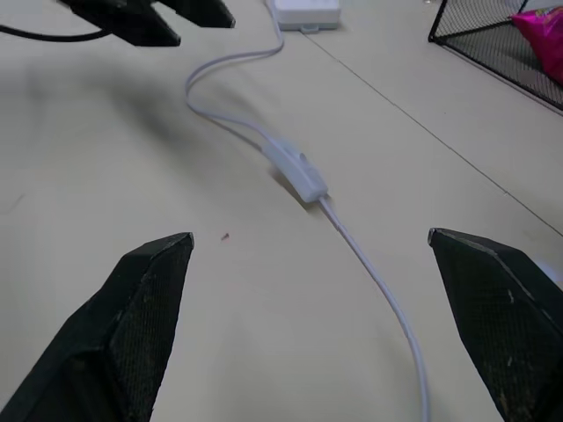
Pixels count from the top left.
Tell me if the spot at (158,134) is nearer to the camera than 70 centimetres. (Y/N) Y
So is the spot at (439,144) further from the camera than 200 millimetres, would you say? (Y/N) Y
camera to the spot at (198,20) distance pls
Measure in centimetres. 26.9 centimetres or so.
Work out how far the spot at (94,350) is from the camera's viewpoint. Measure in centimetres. Somewhere near 5.5 centimetres.
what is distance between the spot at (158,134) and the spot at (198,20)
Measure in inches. It's about 3.8 inches.
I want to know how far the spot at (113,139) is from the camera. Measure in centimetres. Around 29.3 centimetres.
